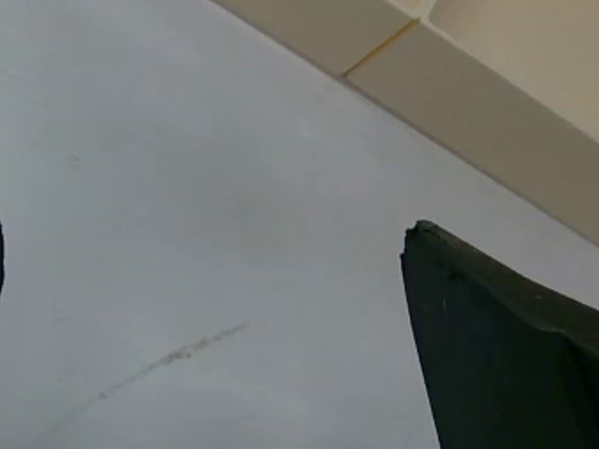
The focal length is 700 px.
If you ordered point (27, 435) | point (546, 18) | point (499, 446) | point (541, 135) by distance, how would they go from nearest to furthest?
point (499, 446)
point (27, 435)
point (541, 135)
point (546, 18)

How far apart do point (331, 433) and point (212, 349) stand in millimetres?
59

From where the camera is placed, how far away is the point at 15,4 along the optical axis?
0.26 m

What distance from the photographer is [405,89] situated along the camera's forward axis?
28.9 centimetres

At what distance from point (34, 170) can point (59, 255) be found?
0.112 ft

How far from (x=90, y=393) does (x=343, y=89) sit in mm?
164

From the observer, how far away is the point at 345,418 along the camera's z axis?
293mm

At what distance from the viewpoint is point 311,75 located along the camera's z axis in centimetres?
30.3

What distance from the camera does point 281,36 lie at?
294 mm

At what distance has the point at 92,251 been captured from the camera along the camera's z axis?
0.27 m

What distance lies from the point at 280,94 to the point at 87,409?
0.15 metres

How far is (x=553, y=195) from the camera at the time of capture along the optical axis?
0.32 meters

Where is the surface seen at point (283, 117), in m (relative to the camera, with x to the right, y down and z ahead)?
(-0.007, -0.046, 0.296)

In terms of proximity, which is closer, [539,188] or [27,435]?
[27,435]

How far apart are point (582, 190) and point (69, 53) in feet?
0.72

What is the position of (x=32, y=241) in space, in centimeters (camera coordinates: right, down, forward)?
(-10.2, 0.7, 25.8)

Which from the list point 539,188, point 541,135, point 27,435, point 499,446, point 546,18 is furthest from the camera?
point 546,18

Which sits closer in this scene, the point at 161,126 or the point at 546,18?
the point at 161,126

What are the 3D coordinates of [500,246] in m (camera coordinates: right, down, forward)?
(0.089, 0.009, 0.325)

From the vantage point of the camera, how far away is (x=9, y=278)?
0.832 feet

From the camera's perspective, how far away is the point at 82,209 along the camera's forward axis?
265mm

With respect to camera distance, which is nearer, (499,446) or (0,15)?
(499,446)
